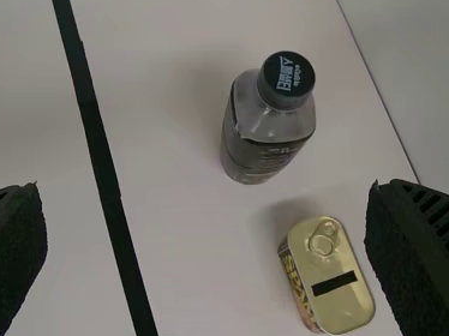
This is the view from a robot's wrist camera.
1. How wide must the gripper open to fit around the black cap @ (285, 78)?
1. 38 millimetres
2. 132 millimetres
3. 246 millimetres
4. 70 millimetres
1.
2. For this image, determine the depth of the black cap @ (285, 78).
1. 576 millimetres
2. 331 millimetres
3. 1003 millimetres
2.
3. In three-dimensional space, how far apart are the black cap @ (285, 78) and the can @ (336, 304)?
1. 77 millimetres
2. 48 millimetres
3. 124 millimetres
4. 198 millimetres
4.
